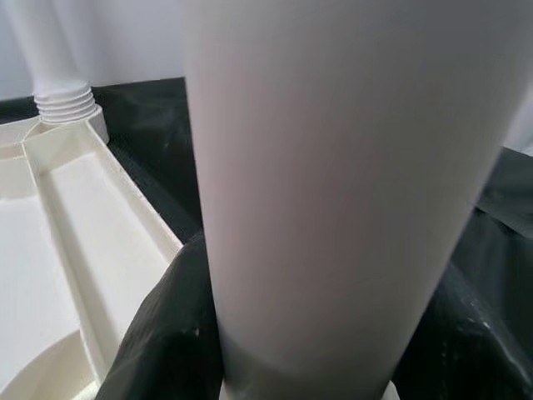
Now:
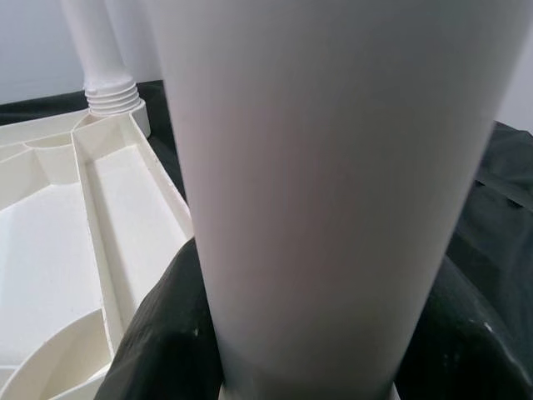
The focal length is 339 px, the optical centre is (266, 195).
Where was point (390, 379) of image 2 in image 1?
on the gripper
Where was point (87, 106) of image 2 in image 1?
[37, 113]
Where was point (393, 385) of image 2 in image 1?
on the gripper
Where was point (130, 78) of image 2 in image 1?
[84, 83]
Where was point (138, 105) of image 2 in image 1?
[95, 111]
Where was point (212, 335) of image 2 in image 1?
on the gripper
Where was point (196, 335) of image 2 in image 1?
on the gripper
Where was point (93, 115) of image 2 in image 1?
[45, 123]
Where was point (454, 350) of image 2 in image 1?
on the gripper
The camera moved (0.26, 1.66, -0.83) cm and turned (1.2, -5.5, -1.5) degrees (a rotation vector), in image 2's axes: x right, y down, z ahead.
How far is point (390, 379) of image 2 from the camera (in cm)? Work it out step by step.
Same point in image 1: it moves with the camera, so can't triangulate
Depth ≈ 6.1 cm
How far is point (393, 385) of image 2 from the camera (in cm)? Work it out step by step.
Same point in image 1: it moves with the camera, so can't triangulate
Depth ≈ 6.3 cm
